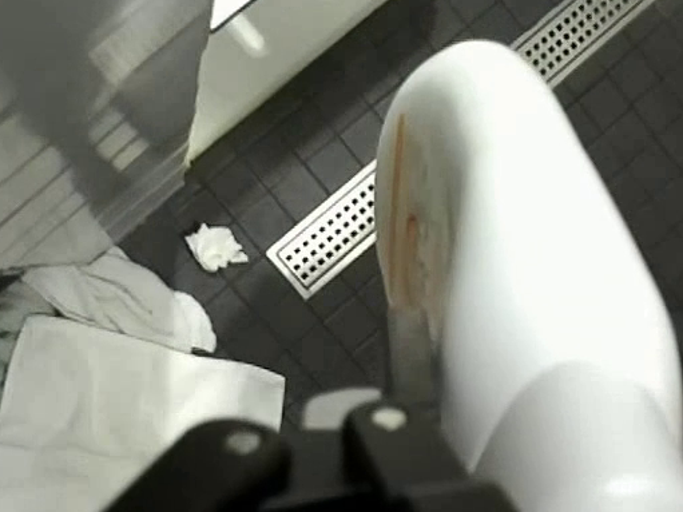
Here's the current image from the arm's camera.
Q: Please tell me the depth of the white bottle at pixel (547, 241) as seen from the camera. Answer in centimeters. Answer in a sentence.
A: The distance between the lens and the white bottle at pixel (547, 241) is 15.7 centimetres.
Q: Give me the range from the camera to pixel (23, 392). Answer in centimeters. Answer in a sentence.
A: The depth at pixel (23, 392) is 103.6 centimetres.
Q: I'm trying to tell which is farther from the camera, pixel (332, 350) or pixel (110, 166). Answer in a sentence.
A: Between pixel (332, 350) and pixel (110, 166), the more distant from the lens is pixel (332, 350).
